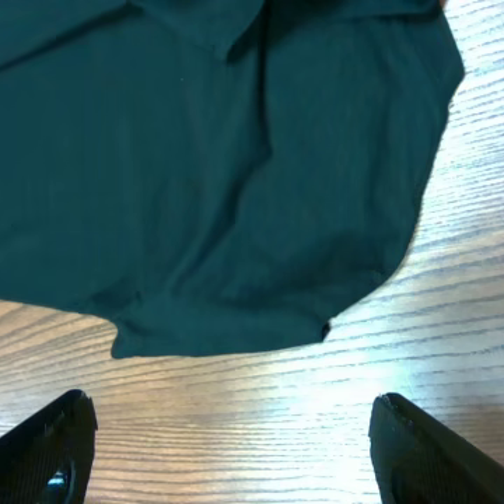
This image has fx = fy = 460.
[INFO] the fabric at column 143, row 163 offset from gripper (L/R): Left 6.7 cm
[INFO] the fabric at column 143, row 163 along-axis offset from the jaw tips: 26.5 cm
